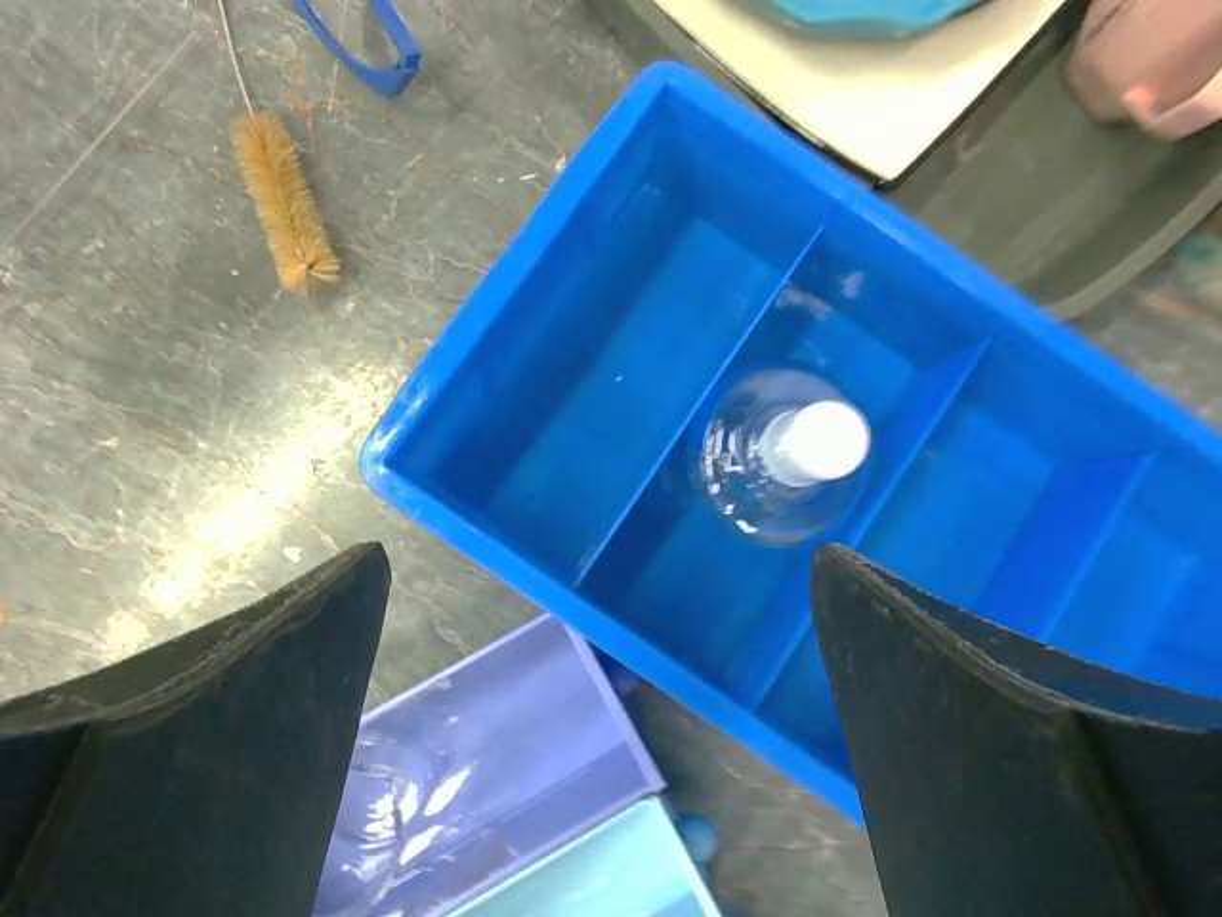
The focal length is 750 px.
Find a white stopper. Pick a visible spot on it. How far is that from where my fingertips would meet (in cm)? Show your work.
Where the fingertips would meet: at (598, 565), depth ≈ 14.9 cm
White stopper: at (812, 444), depth ≈ 25.1 cm
Forward = object depth − fingertip depth = 25.1 − 14.9 = 10.2 cm
Right of the fingertips ≈ 7.1 cm
Down from the fingertips ≈ -2.6 cm
Distance = √(forward² + right² + down²) = √(10.2² + 7.1² + (-2.6)²) = 12.7 cm
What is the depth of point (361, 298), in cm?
35.4
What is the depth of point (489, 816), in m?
0.33
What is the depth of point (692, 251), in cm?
35.9
